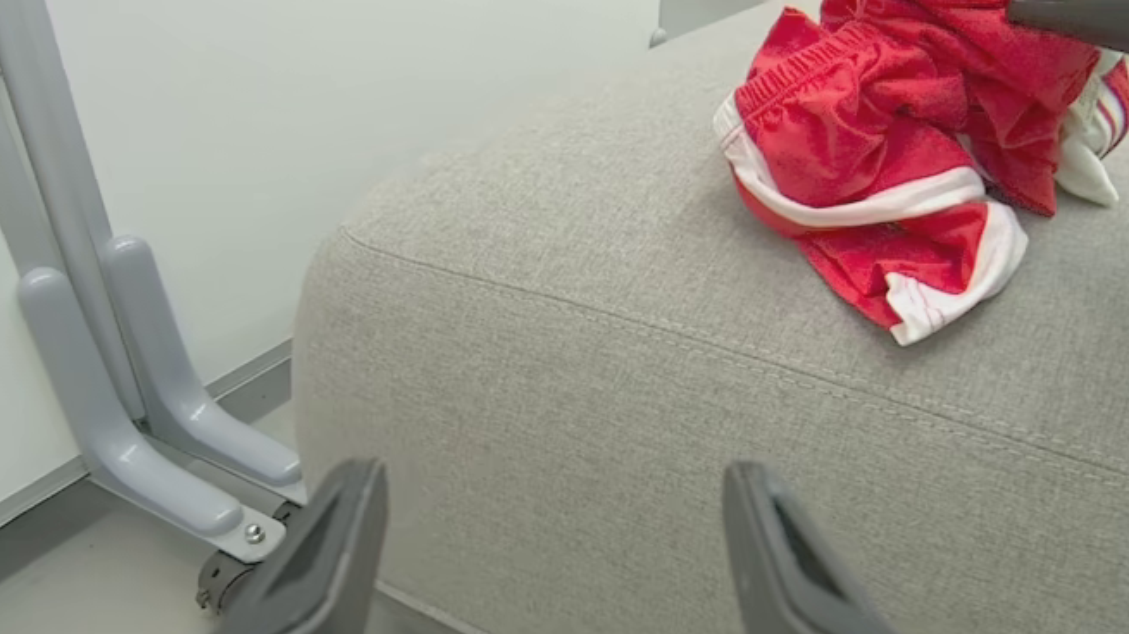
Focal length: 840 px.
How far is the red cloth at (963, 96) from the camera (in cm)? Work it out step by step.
Real span ≈ 12.3 cm
Edge pixels: (824, 1), (1057, 160)
Span in pixels = √((1057 - 824)² + (160 - 1)²) = 282 px
Distance = focal length × real span / span in pixels = 840 × 12.3 / 282 = 36.6 cm
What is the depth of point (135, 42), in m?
0.618
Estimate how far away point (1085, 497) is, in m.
0.295
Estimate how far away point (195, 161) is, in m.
0.695
